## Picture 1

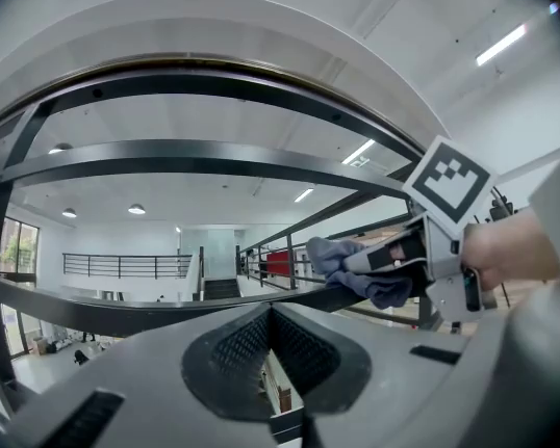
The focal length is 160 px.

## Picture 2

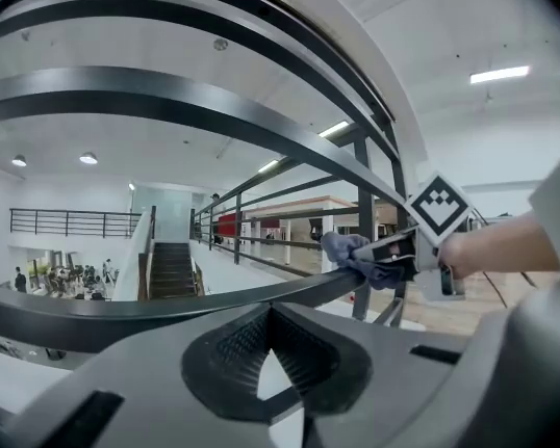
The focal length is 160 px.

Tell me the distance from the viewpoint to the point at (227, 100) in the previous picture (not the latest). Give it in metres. Approximately 2.74 m
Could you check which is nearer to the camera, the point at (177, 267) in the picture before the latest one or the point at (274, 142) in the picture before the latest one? The point at (274, 142) in the picture before the latest one
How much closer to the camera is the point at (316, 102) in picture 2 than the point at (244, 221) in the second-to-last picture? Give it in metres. 3.44 m
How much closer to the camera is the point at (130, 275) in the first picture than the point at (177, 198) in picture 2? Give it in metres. 2.42 m
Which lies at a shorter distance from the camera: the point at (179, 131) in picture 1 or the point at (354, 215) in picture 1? The point at (179, 131) in picture 1
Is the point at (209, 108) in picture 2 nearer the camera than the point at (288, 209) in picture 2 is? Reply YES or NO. YES
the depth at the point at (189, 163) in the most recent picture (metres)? Approximately 5.59 m
